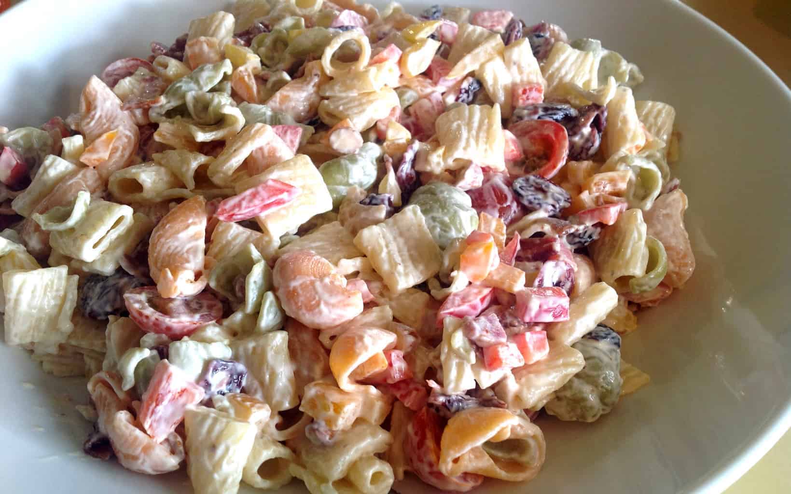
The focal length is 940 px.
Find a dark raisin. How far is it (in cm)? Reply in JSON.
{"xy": [458, 403], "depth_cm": 24.2}
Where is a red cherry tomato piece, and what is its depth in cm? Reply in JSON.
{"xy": [171, 311], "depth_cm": 24.7}
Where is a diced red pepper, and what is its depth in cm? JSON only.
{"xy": [256, 200], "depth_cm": 25.6}
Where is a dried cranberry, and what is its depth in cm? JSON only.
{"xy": [107, 294], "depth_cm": 26.2}
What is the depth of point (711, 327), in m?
0.267
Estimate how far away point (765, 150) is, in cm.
29.6
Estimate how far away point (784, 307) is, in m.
0.254
